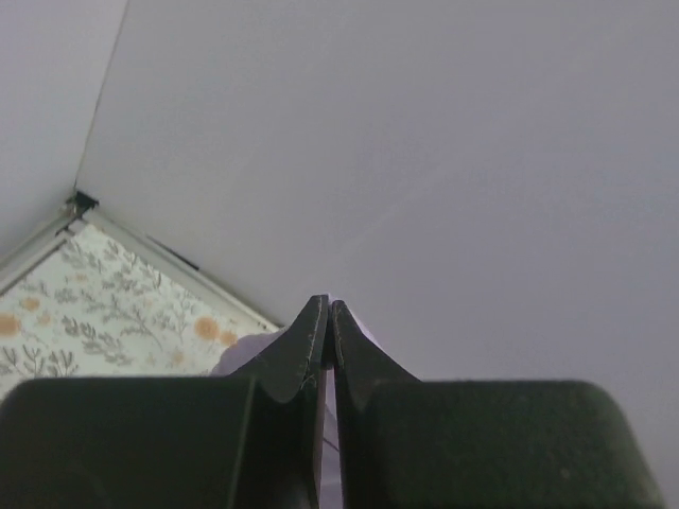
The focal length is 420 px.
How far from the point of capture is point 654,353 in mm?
568

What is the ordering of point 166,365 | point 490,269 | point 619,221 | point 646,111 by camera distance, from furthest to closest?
point 166,365
point 490,269
point 619,221
point 646,111

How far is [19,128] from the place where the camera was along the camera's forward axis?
1.366 feet

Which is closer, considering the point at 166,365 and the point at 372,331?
the point at 166,365

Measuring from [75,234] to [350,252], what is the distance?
1.338 ft

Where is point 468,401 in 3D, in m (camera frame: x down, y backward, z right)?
(0.011, -0.032, 0.010)

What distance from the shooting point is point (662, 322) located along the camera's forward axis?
21.04 inches

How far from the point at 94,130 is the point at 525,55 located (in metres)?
0.540

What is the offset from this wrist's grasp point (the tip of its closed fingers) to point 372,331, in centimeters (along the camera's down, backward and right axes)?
(10.4, -54.6, 7.1)

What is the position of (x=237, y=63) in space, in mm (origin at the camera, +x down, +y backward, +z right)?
(-215, -456, -104)

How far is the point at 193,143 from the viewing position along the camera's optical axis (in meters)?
0.543

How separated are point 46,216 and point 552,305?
29.15 inches

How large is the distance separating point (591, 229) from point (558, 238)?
35 mm

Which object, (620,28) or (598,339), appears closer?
(620,28)

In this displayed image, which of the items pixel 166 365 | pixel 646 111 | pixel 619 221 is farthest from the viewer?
pixel 166 365

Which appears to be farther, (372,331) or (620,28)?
(372,331)

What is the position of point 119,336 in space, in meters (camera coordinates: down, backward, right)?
(0.109, -0.575, -0.295)

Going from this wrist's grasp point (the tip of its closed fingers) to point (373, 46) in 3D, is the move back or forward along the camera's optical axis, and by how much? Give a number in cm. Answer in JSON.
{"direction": "forward", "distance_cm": 26.5}

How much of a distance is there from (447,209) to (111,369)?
0.482 metres

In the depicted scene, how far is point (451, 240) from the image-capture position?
0.539 metres

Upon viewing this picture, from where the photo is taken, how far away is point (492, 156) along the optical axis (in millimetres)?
457

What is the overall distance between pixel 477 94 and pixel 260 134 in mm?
252

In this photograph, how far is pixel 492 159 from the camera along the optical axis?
459 mm

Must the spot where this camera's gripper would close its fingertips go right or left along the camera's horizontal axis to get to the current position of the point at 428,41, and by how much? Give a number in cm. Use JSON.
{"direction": "right", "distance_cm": 9.6}

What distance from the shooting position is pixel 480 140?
1.473 ft

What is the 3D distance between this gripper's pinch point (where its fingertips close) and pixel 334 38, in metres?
0.360

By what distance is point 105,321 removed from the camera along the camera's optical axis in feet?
1.884
